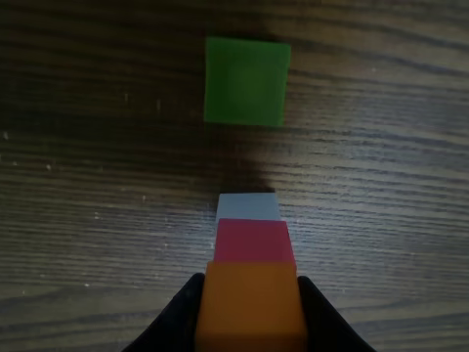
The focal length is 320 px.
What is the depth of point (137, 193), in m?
0.14
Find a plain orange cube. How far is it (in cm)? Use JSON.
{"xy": [251, 316], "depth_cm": 7.4}
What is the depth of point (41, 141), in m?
0.13
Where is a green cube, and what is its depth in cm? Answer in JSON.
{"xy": [246, 63], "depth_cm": 9.8}
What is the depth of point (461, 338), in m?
0.18
